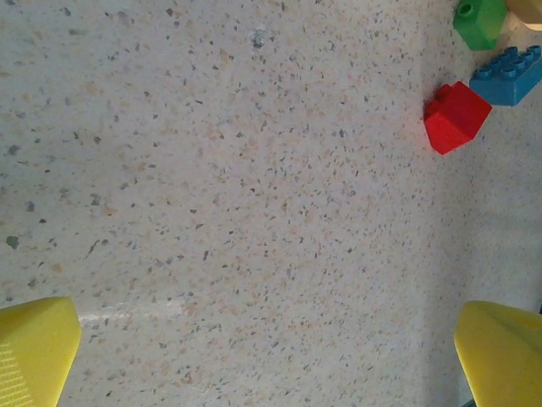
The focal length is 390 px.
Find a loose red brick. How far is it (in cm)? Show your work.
Pixel: (457, 119)
Opposite edges: (429, 101), (474, 137)
Apparent size = √((474 - 429)² + (137 - 101)²) = 58 px
Actual size ≈ 3.6 cm
Depth = focal length · actual size / apparent size = 390 · 3.6 / 58 = 24.2 cm
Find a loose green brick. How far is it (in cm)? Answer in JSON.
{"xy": [480, 14], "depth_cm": 24.6}
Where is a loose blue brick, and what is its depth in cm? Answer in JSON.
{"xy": [509, 76], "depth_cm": 26.8}
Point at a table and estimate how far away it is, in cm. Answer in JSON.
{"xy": [193, 139], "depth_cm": 15.1}
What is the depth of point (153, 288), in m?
0.153
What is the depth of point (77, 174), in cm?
12.6
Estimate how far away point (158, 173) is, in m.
0.145
